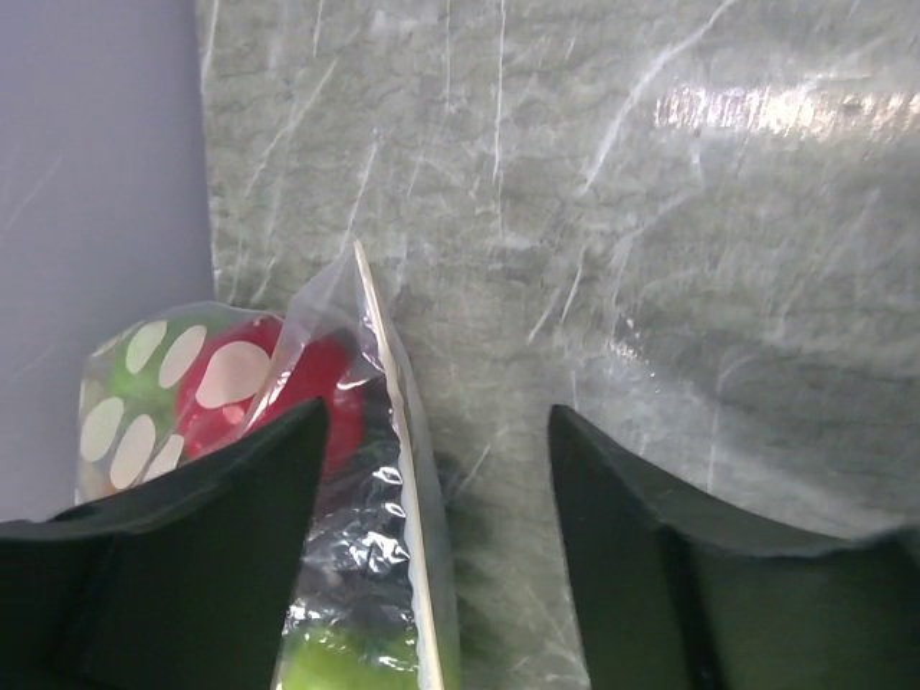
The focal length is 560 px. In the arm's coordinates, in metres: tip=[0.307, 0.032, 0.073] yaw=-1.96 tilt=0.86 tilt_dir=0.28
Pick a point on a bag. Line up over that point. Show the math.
Bag: pixel (199, 374)
Spot straight below the gripper: (551, 363)
Gap right in the picture ~ -0.133 m
Gap up in the picture ~ -0.015 m
Picture right, in the arm's axes = (cos(yaw), sin(yaw)) = (cos(-1.96), sin(-1.96)) = (-0.379, -0.925)
Picture up, in the arm's axes = (-sin(yaw), cos(yaw)) = (0.925, -0.379)
Move = gap right * picture right + gap up * picture up = -0.133 * (-0.379, -0.925) + (-0.015) * (0.925, -0.379) = (0.037, 0.129) m
Goal = tip + move = (0.307, 0.032) + (0.037, 0.129) = (0.344, 0.161) m
Length of the move = sqrt(0.037**2 + 0.129**2) = 0.134 m
Lined up to begin with (within 0.02 m)? 0.134 >= 0.02, so no
